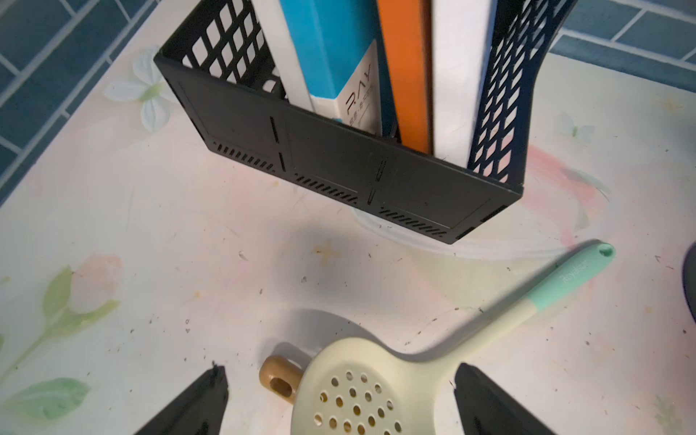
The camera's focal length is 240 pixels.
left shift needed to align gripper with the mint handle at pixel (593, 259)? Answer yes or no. no
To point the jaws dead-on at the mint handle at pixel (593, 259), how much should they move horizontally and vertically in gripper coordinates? right 233 mm, down 33 mm
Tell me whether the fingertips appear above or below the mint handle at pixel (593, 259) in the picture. below
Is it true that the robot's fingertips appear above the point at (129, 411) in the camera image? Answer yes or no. yes
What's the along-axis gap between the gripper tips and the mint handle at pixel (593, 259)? approx. 128 mm
